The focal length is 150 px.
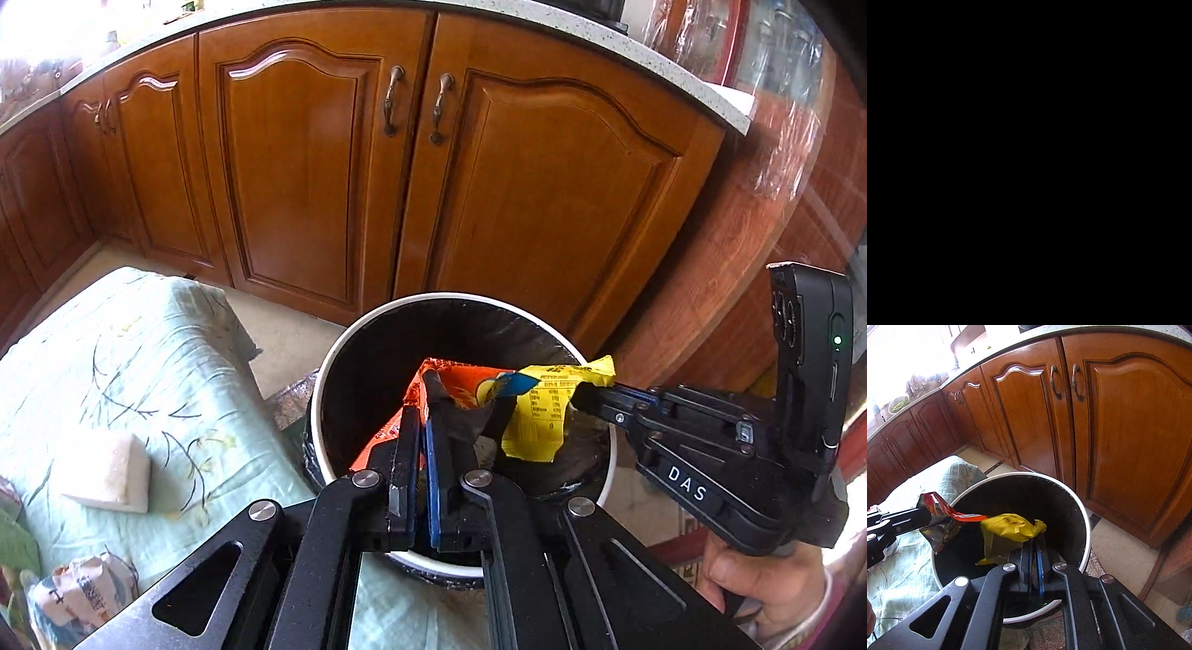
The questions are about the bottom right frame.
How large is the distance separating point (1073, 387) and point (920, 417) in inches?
57.37

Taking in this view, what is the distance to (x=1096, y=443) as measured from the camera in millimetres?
445

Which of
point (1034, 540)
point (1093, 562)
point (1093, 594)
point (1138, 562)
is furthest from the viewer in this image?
point (1138, 562)

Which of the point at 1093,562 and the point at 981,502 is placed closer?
the point at 981,502

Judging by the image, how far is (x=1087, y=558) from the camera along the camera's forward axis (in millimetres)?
126

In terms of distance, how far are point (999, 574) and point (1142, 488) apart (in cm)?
49.9

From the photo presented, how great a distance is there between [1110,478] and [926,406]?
1610 mm

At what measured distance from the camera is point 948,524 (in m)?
0.131

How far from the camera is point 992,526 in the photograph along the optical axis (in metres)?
0.107

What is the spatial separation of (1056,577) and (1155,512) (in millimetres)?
525

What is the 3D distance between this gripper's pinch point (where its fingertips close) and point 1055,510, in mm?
115

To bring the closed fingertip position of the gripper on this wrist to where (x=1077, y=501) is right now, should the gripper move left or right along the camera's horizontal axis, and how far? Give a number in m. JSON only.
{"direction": "right", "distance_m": 0.056}

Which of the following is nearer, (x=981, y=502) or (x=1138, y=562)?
(x=981, y=502)

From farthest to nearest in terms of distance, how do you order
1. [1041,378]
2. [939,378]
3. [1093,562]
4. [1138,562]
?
[939,378], [1138,562], [1041,378], [1093,562]

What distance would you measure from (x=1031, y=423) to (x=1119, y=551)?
0.671 m

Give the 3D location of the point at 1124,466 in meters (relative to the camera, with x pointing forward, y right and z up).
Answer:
(0.409, 0.295, 0.069)

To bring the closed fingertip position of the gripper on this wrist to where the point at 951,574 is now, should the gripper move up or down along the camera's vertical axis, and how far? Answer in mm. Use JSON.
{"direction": "down", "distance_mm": 70}

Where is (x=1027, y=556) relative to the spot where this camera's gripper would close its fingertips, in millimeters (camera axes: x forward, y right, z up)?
(-38, -2, 2)

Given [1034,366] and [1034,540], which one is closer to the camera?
[1034,540]

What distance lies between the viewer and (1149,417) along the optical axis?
257 millimetres

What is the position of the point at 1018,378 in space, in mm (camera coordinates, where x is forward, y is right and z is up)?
(476, -41, 413)

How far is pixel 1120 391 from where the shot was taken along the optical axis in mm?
275

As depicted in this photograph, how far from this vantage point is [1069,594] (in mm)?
55

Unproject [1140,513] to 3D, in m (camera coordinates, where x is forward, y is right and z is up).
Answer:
(0.451, 0.406, -0.088)

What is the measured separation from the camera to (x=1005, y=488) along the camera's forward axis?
248mm

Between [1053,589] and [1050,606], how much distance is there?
6.2 centimetres

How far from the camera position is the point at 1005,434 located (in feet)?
2.684
